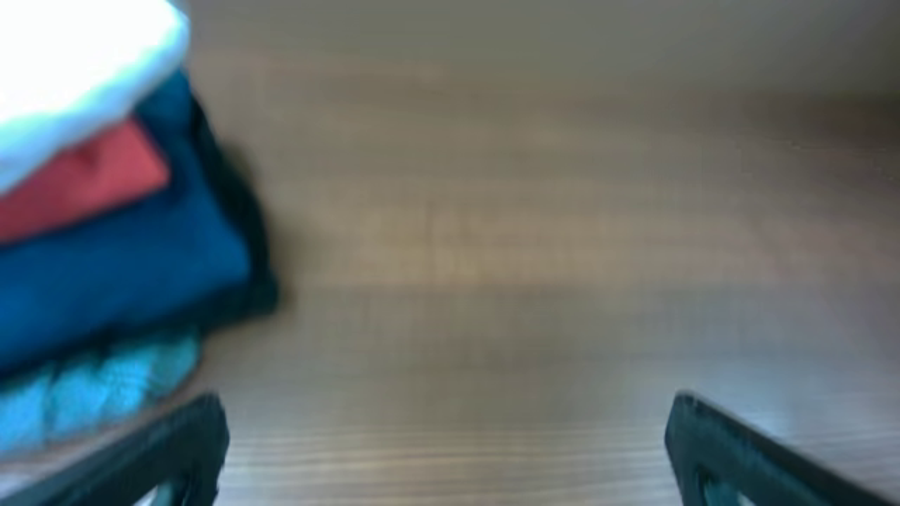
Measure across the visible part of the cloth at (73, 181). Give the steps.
True size ≈ 3.4 cm
Edge pixels: (60, 152), (89, 217)
Apparent size = √((89 − 60)² + (217 − 152)²) = 71 px
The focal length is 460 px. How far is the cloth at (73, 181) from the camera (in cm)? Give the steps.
Distance from the camera = focal length × true size ÷ apparent size = 460 × 3.4 ÷ 71 = 22.0 cm
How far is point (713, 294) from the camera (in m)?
0.422
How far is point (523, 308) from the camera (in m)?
0.381
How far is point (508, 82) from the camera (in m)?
0.619
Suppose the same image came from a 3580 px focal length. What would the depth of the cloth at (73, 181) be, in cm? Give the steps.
Distance from the camera = focal length × true size ÷ apparent size = 3580 × 3.4 ÷ 71 = 171.4 cm
